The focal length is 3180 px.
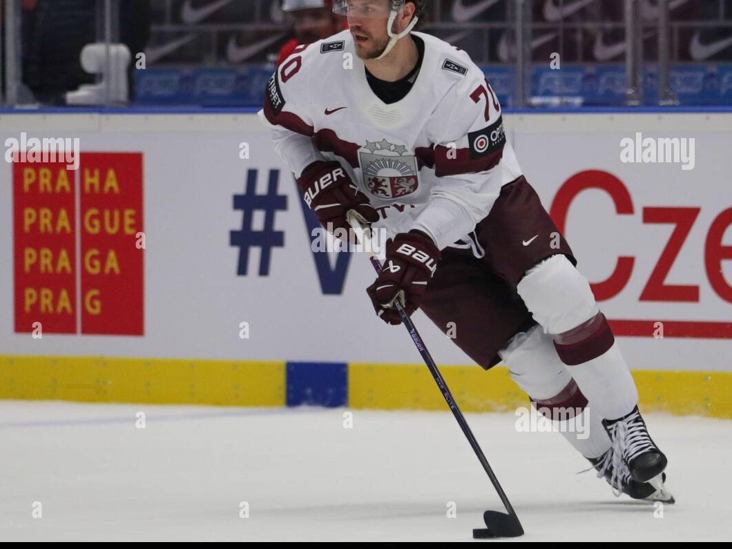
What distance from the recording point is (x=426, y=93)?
754cm

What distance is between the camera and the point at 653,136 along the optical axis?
10888 mm

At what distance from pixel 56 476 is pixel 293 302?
2.61 metres

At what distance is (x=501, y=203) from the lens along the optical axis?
780cm

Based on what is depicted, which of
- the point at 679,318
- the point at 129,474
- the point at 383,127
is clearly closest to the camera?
the point at 383,127

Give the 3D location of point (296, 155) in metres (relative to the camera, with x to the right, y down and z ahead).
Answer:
(-0.17, -0.30, 8.00)

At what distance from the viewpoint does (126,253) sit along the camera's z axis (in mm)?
11628

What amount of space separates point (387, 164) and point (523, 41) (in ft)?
12.1

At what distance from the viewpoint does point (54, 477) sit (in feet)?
29.0

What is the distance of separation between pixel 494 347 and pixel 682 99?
334cm

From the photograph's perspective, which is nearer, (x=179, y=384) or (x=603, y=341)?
(x=603, y=341)

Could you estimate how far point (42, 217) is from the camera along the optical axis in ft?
38.6

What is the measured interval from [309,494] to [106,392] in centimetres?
338

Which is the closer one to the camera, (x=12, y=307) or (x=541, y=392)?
(x=541, y=392)

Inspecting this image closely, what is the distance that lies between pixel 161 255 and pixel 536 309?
412 centimetres

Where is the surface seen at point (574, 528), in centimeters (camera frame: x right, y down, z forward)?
(47, 58, 724)

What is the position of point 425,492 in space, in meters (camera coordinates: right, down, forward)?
(0.16, 0.58, 8.48)

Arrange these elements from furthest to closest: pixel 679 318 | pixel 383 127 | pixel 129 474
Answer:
1. pixel 679 318
2. pixel 129 474
3. pixel 383 127

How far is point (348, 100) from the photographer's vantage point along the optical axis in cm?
768

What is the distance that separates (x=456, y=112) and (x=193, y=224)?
13.7 ft

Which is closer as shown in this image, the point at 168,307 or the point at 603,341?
the point at 603,341

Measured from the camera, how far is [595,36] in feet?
37.6
